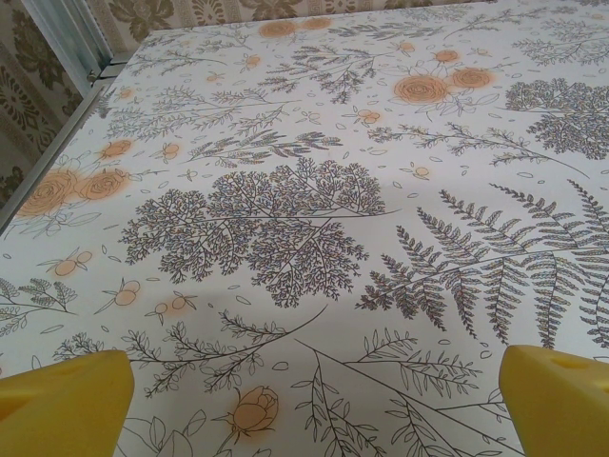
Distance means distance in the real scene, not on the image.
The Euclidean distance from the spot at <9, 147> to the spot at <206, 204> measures 24cm.
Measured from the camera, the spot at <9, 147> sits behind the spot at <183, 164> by 8cm.
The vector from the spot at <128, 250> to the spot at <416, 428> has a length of 17cm.
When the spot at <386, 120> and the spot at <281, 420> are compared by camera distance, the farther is the spot at <386, 120>.
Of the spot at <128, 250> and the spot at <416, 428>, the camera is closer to the spot at <416, 428>.
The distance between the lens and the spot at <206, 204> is 23cm.
